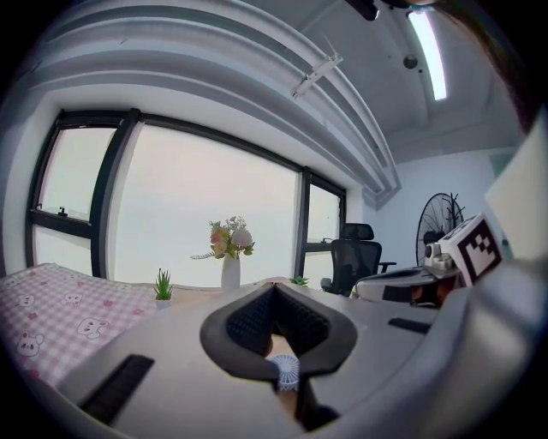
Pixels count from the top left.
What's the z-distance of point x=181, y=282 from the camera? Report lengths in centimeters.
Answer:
78.0 centimeters.
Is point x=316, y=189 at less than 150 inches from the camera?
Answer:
Yes.
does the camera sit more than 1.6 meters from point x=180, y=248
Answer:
No.
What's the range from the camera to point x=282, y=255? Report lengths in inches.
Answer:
50.5 inches.
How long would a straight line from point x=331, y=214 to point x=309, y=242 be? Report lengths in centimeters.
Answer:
60.2 centimeters.
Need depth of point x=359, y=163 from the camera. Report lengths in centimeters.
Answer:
149.7 centimeters.
